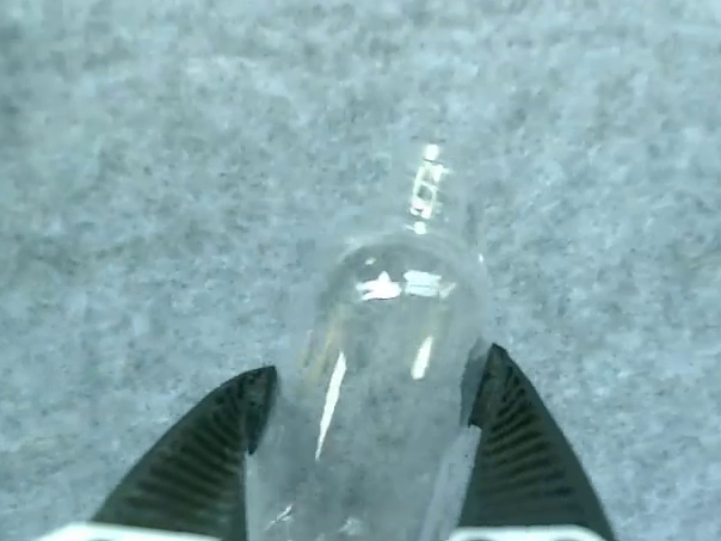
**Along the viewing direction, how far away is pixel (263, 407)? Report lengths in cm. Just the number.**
11.1

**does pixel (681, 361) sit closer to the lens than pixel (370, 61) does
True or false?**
False

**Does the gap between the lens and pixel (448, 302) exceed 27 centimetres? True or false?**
False

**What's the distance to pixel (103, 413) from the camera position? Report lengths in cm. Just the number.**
13.1

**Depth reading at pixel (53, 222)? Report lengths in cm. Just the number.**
12.1

